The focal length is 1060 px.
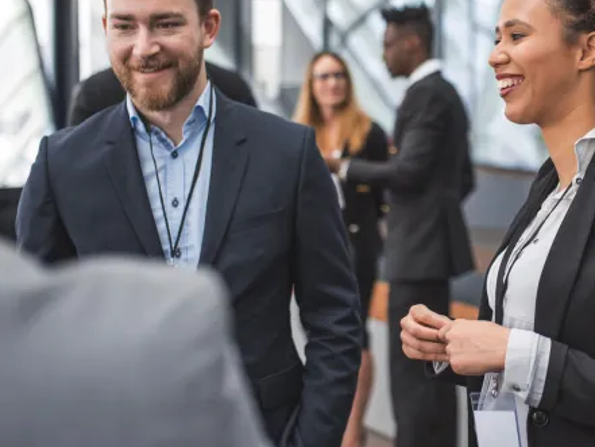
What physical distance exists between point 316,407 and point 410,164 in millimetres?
2377

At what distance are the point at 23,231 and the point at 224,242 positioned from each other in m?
0.37

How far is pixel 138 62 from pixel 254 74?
24.1ft

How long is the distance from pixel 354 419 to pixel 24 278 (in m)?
4.14

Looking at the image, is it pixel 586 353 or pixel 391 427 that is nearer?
pixel 586 353

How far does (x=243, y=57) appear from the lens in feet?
30.6

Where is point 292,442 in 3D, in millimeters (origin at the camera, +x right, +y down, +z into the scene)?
(-9, 381, 1878)

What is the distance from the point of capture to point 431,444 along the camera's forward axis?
4.24m

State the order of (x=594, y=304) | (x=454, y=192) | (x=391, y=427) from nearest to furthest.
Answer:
(x=594, y=304)
(x=454, y=192)
(x=391, y=427)

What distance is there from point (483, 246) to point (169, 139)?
4.46 metres

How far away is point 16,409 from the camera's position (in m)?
0.66

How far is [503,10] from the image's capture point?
1.90 metres

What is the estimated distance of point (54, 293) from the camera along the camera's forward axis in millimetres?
703

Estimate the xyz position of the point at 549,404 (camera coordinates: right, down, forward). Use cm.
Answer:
(39, 28, 163)

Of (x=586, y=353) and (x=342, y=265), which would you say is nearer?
(x=586, y=353)

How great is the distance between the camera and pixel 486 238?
6109 millimetres

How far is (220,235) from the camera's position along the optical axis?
70.7 inches

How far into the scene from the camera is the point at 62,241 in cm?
190

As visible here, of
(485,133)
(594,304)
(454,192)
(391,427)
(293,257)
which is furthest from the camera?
(485,133)

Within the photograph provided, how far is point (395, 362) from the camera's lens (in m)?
4.20

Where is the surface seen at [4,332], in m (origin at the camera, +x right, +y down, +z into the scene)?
(-0.18, 0.07, 0.67)

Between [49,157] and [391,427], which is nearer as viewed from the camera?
[49,157]

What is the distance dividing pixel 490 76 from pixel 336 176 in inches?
83.0
